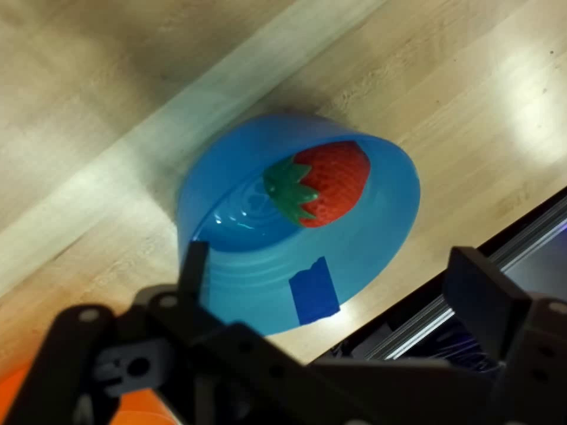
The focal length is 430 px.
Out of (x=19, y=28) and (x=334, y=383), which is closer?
(x=334, y=383)

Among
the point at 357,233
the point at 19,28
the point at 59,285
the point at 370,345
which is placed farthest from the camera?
the point at 370,345

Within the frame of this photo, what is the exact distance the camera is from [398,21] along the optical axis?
20.5 centimetres

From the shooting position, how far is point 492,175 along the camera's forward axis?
32.4 cm

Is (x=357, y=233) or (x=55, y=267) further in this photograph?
(x=357, y=233)

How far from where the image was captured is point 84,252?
203 mm

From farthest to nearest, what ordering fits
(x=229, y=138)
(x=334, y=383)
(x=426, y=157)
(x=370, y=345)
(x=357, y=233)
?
(x=370, y=345)
(x=426, y=157)
(x=357, y=233)
(x=229, y=138)
(x=334, y=383)

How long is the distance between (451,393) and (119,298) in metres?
0.190

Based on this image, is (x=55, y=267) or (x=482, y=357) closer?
(x=55, y=267)

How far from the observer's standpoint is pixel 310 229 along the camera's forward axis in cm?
25.9

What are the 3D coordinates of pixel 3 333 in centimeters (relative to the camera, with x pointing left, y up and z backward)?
(14.4, -6.2, -21.2)

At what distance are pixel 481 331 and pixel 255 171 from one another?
0.300 feet

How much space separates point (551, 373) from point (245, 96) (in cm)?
14.9

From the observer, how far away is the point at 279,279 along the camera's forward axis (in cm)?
25.1

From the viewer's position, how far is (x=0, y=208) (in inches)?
6.74

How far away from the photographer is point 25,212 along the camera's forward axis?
0.177 meters

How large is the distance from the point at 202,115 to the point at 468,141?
183mm

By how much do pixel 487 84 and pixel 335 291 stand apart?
5.84 inches

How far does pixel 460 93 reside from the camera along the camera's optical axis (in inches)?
10.03

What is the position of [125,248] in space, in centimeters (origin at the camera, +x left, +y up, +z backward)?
(7.9, -1.8, -21.2)

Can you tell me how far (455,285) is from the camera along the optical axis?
6.20 inches

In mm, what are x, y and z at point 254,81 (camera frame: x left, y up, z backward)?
(13, 58, -189)

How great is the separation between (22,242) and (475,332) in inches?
7.25
